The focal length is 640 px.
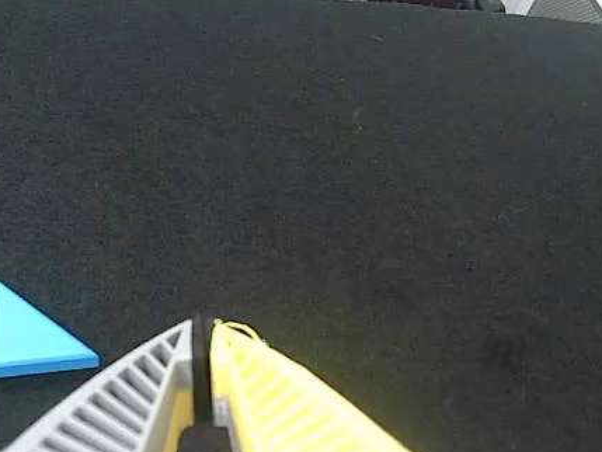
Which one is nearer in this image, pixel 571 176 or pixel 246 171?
pixel 246 171

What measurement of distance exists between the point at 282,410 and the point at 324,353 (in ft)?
0.40

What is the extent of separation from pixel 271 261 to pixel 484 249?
0.09 metres

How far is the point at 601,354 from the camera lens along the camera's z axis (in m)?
0.24

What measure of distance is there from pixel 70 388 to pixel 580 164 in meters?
0.24

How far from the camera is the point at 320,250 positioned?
24.8 centimetres

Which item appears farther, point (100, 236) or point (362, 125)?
point (362, 125)

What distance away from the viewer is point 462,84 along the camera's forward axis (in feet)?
1.08

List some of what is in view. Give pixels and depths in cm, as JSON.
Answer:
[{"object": "small blue triangle", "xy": [28, 339], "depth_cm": 19.6}]

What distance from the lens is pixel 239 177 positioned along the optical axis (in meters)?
0.27

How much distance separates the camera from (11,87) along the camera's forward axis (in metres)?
0.28

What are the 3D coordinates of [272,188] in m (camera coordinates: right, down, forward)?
(-0.012, -0.015, 0.265)

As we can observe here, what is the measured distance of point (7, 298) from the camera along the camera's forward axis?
20.4 cm

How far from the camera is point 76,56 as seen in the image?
0.30 m

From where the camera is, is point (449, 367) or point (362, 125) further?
point (362, 125)

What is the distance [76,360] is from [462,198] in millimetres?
170

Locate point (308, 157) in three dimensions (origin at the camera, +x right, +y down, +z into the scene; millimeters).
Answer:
(3, -30, 279)

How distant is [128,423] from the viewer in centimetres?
9.6
